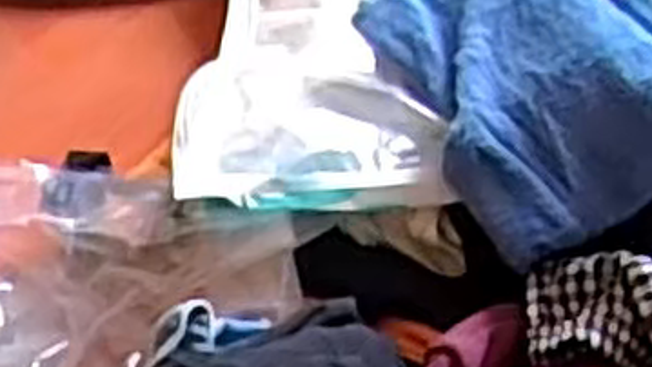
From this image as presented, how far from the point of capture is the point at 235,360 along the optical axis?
83.9 centimetres

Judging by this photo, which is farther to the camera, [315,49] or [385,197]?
[315,49]

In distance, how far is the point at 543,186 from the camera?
96.9cm

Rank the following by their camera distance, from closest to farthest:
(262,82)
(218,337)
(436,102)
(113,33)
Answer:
1. (218,337)
2. (436,102)
3. (262,82)
4. (113,33)

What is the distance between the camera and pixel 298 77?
1.23 metres

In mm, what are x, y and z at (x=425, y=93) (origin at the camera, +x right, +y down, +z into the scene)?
(79, -71, 1045)

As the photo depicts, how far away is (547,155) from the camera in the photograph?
0.97 meters

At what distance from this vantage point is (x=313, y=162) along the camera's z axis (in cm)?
102.0

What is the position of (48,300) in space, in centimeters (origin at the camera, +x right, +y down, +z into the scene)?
(-22.3, 9.5, 108.7)

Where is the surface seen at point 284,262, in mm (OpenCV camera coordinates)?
(-32, 60, 1014)

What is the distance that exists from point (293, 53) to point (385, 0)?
0.15m

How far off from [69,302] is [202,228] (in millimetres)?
121

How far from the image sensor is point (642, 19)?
1.05 metres

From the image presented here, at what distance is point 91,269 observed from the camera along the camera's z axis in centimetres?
105.6

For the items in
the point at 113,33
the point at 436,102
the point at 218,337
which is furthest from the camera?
the point at 113,33

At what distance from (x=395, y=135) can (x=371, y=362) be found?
9.33 inches

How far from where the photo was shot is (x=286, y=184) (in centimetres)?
100.7

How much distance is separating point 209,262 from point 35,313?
16.1 centimetres

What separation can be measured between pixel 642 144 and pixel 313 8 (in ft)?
1.49

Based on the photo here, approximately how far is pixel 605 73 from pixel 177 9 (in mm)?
563

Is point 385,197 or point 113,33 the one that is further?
point 113,33

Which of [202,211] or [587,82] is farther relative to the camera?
[202,211]

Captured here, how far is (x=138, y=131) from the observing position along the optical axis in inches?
50.99
